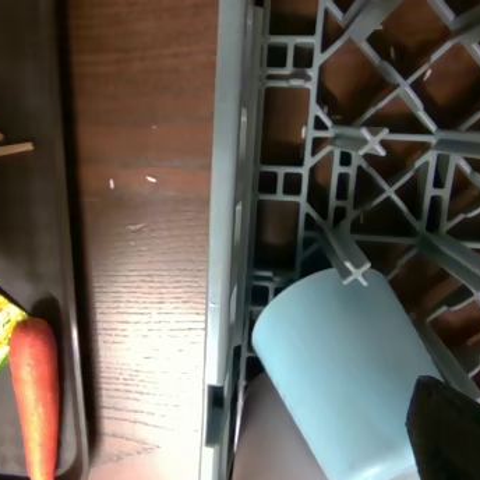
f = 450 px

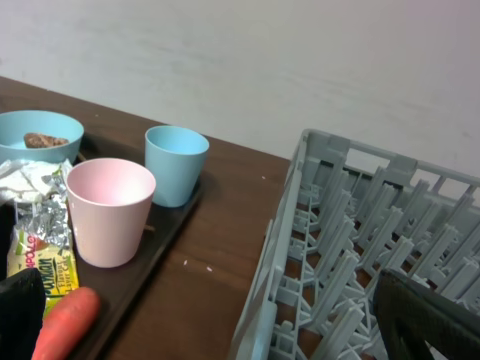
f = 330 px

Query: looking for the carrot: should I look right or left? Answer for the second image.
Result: Left.
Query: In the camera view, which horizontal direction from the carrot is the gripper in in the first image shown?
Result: Right.
